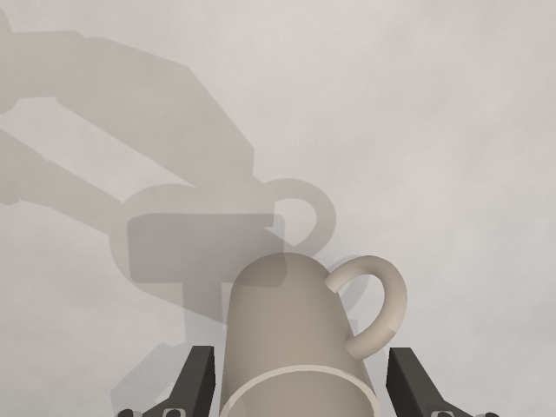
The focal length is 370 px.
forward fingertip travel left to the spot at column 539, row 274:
9 centimetres
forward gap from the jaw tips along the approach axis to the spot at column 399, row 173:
8 centimetres
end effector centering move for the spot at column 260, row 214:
2 centimetres left, then 4 centimetres up
